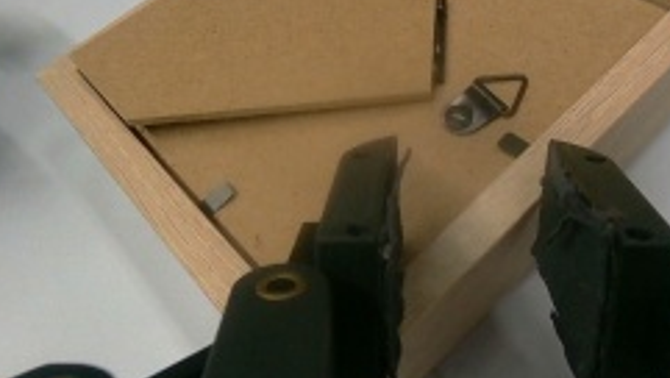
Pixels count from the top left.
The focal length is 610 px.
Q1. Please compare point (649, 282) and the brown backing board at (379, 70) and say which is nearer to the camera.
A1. Looks like point (649, 282).

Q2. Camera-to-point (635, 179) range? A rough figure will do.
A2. Somewhere near 13 centimeters.

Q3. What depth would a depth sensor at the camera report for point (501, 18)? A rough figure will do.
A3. Point (501, 18) sits about 13 centimeters away.

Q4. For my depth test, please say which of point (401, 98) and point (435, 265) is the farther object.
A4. Point (401, 98).

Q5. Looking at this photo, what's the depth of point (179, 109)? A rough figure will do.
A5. Close to 13 centimeters.

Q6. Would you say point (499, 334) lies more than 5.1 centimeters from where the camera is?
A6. Yes.

